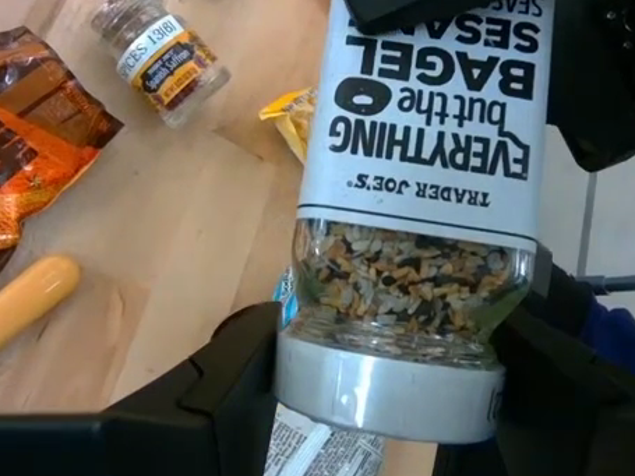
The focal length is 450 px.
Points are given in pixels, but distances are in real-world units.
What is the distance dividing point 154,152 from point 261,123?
67 millimetres

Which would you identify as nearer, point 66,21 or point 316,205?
point 316,205

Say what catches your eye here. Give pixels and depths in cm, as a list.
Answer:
- seasoning jar (420,165): 7.4 cm

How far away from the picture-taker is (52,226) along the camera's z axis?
0.689ft

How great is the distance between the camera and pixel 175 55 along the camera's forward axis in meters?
0.207

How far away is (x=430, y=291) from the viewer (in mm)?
72

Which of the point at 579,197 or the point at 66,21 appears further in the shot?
the point at 579,197

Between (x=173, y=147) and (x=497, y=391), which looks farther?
(x=173, y=147)

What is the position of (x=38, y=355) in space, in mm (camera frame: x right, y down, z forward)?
(-124, 52, 203)

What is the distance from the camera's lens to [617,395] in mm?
60

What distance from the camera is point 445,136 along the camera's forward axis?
0.074 metres

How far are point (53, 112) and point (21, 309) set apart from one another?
0.084 m

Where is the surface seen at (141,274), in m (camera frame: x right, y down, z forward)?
(-0.088, 0.018, 0.229)

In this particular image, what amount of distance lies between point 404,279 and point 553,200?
2.184 meters

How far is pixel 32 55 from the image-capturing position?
17.7cm

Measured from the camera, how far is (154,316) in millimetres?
231

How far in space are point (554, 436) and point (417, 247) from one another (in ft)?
0.120

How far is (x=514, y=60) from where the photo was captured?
7.6 centimetres
